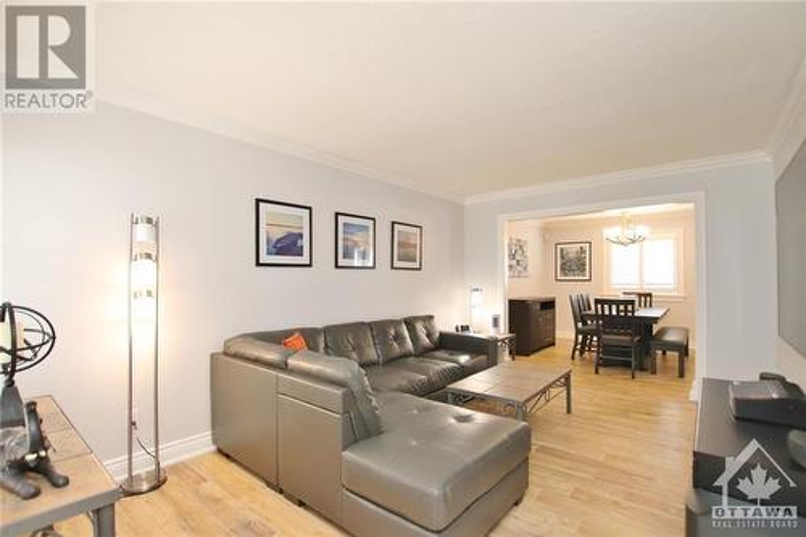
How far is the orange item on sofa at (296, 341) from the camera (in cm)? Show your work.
Edges: (282, 342), (306, 342)
Actual size: about 18.9 cm
Apparent size = 306 - 282 = 24 px
Focal length: about 400 px
Distance from the camera = focal length * actual size / apparent size = 400 * 18.9 / 24 = 315.0 cm
